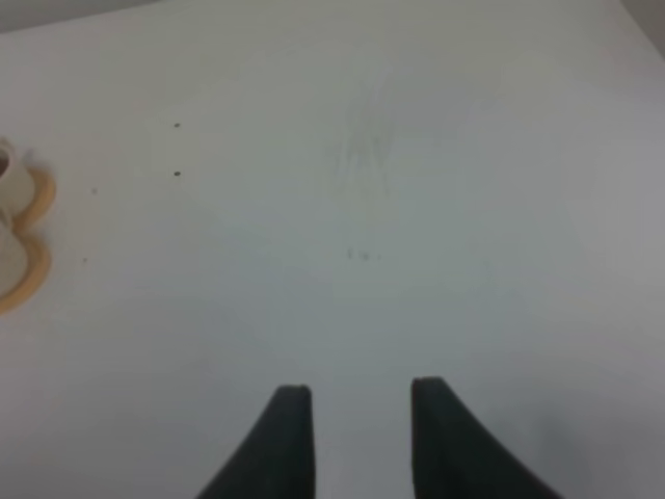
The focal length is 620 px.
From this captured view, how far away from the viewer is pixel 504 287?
384 millimetres

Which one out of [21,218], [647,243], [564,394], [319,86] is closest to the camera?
[564,394]

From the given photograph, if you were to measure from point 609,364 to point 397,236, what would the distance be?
5.81 inches

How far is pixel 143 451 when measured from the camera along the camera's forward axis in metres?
0.340

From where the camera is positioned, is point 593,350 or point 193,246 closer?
point 593,350

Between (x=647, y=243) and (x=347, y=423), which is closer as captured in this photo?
(x=347, y=423)

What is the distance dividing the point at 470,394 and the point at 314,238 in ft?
0.479

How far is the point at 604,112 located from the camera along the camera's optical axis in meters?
0.467

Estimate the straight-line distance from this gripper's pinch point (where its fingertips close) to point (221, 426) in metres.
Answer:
0.245

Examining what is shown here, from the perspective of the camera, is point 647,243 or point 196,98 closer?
point 647,243

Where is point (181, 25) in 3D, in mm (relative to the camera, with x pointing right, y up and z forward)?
(-140, 215, 595)

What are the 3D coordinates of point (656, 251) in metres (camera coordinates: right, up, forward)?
(0.201, 0.002, 0.390)

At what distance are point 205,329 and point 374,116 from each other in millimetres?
216

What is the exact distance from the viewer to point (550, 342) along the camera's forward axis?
0.359 metres

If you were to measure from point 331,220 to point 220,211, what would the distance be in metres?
0.081

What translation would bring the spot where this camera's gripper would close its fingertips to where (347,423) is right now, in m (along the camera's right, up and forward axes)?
(0.005, -0.062, 0.221)

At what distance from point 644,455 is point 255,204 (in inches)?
11.15

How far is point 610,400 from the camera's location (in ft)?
1.093

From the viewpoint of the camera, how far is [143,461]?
0.337 meters

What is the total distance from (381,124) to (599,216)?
172 millimetres

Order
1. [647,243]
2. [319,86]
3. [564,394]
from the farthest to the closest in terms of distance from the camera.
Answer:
[319,86], [647,243], [564,394]

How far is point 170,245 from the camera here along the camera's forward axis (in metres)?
0.431

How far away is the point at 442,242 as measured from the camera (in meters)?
0.410

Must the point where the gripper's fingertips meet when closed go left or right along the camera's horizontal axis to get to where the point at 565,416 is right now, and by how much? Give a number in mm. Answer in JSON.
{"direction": "right", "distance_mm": 119}

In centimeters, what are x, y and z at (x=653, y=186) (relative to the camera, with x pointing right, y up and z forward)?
(21.5, 4.5, 42.1)

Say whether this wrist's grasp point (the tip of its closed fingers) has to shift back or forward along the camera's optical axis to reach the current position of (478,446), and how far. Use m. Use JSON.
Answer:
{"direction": "back", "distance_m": 0.030}

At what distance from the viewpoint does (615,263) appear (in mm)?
387
